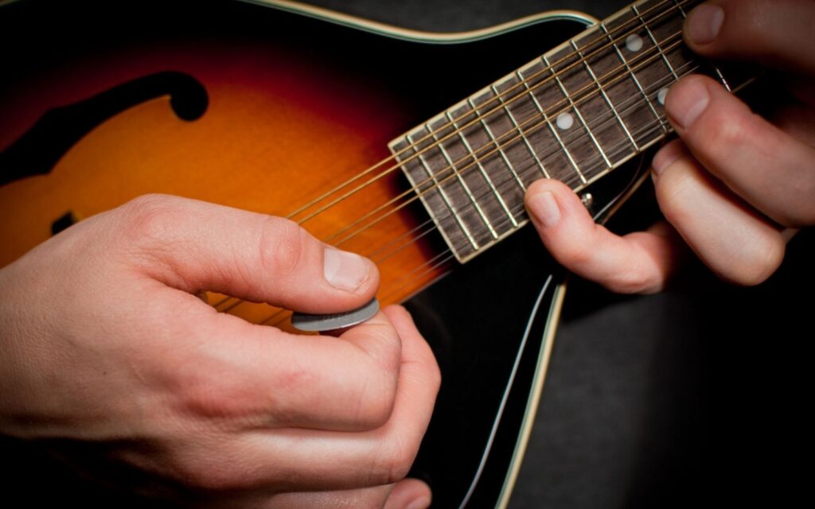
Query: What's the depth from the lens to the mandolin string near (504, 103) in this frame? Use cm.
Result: 16.8 cm
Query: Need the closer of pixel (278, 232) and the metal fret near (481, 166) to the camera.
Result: pixel (278, 232)
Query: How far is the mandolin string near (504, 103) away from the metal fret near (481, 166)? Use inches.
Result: 0.8 in
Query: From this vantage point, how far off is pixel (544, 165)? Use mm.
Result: 170 mm
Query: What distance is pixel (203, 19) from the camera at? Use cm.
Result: 17.7 cm
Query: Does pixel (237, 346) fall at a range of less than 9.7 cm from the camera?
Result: no
